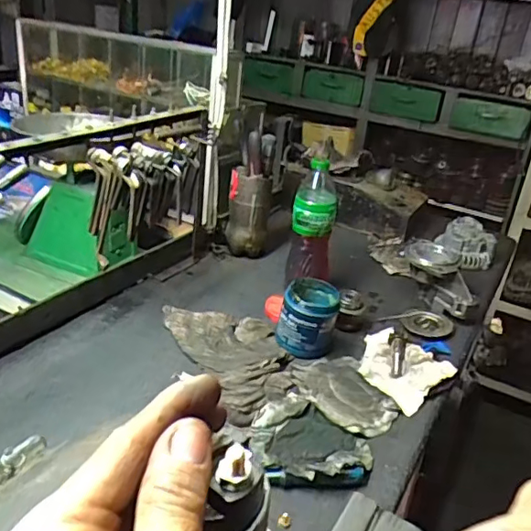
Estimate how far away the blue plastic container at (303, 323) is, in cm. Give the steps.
Edge pixels: (317, 278), (297, 358)
Real span ≈ 13.5 cm
Span in pixels = √((317 − 297)² + (358 − 278)²) = 82 px
Focal length ≈ 550 px
Depth = focal length × real span / span in pixels = 550 × 13.5 / 82 = 90.5 cm
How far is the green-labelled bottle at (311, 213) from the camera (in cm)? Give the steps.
Edge pixels: (320, 157), (306, 278)
Real span ≈ 22.7 cm
Span in pixels = √((320 − 306)² + (278 − 157)²) = 122 px
Depth = focal length × real span / span in pixels = 550 × 22.7 / 122 = 102.3 cm
